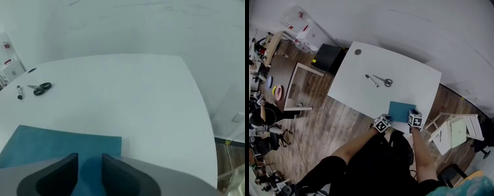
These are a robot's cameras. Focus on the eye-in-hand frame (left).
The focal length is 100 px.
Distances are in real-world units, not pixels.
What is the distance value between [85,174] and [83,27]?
0.73m

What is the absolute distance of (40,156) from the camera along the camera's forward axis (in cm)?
9.6

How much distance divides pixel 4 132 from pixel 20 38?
122.1cm

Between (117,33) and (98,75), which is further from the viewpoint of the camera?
(117,33)

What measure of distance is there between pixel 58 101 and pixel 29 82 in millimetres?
292

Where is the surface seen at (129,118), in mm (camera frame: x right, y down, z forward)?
(11, 34, 163)

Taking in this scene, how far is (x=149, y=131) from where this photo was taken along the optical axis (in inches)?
5.74

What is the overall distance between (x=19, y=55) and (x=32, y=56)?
35.2 centimetres

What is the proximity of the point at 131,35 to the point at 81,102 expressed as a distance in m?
0.51

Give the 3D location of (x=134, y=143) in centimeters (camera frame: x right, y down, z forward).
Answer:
(1.9, 6.1, 13.2)

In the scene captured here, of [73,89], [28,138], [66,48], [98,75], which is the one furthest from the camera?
[66,48]

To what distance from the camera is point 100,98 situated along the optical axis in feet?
0.67

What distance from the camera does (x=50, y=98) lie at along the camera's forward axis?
8.48 inches

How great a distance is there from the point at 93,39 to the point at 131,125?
0.62 meters

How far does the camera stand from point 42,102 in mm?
202

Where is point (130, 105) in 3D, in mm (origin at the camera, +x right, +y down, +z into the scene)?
(15, 13, 187)

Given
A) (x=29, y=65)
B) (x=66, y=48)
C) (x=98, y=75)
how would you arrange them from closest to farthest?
(x=98, y=75)
(x=66, y=48)
(x=29, y=65)

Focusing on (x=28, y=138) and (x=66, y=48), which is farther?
(x=66, y=48)

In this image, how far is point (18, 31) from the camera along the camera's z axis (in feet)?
1.86

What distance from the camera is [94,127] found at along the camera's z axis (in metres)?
0.15

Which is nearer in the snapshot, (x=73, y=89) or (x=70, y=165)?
(x=70, y=165)

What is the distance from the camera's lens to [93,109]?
0.594 ft

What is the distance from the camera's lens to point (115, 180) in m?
0.07
